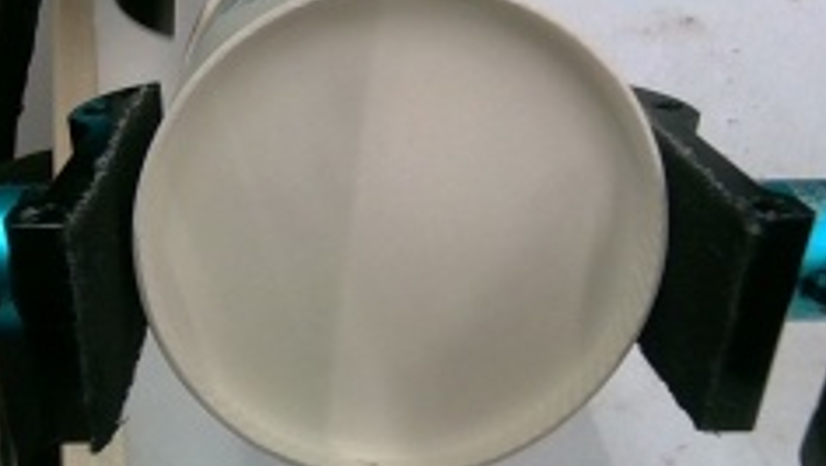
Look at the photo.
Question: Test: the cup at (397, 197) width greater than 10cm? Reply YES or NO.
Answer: NO

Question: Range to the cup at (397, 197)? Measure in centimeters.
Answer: 8.3

